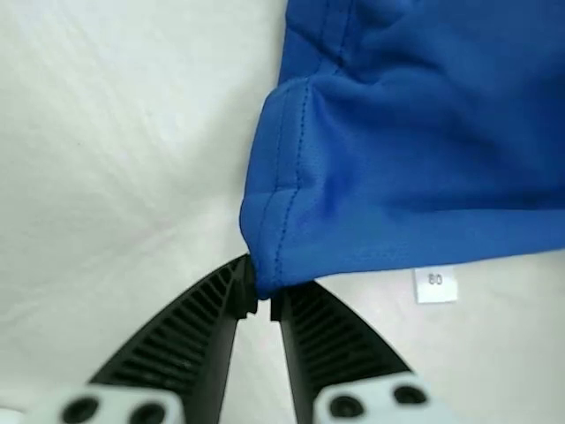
### From where this photo was taken, how far away is the surface at (x=273, y=369)? Round it.
8 inches

### I want to know how far the surface at (x=86, y=171) is from the camera. Round it.
7 inches

### what depth is the surface at (x=463, y=35) at
Round it.
5 inches

